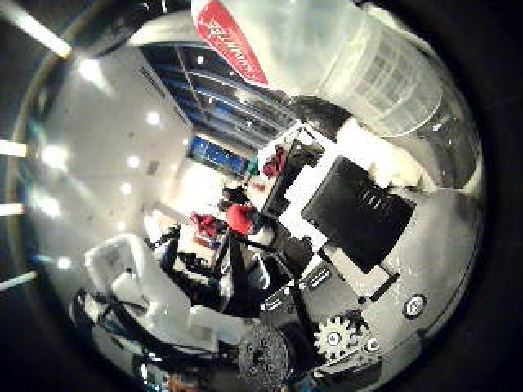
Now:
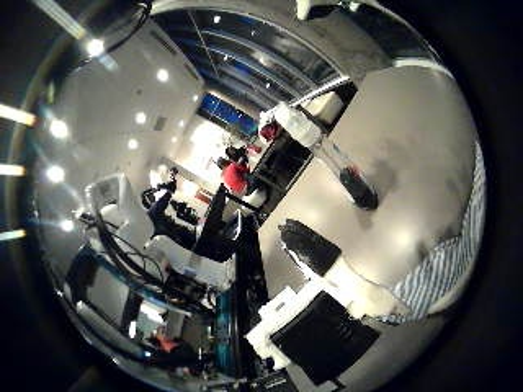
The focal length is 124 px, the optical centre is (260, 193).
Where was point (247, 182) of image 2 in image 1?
[252, 221]
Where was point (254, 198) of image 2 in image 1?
[262, 236]
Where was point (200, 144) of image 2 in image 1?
[192, 187]
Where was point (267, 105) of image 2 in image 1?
[254, 143]
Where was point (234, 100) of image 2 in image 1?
[222, 141]
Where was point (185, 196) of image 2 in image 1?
[182, 241]
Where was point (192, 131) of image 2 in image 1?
[183, 174]
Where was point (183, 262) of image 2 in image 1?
[236, 332]
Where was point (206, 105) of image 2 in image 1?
[196, 148]
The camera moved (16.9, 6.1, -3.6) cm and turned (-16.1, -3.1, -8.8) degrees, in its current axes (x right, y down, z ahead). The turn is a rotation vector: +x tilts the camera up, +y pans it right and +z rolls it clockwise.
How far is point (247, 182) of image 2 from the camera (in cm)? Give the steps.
Same point in image 1: (252, 221)
Lens distortion: small
With the camera's turn undone = (252, 221) rotated by (16.1, 3.1, 8.8) degrees = (257, 185)
Disparity in x = 257 - 247 = 10 px
Pixels from centre = 257 - 260 = -3 px
Depth = (focal length × move right - pixels from centre × move ahead) / disparity = (124 × 16.9 - (-3) × (-3.6)) / 10 = (2095.6 - 10.8) / 10 = 2084.8 / 10 = 208.5 cm
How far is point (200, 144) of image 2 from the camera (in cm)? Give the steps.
Same point in image 1: (192, 187)
Lens distortion: too large to triangulate
Estimated depth ≈ 579.4 cm
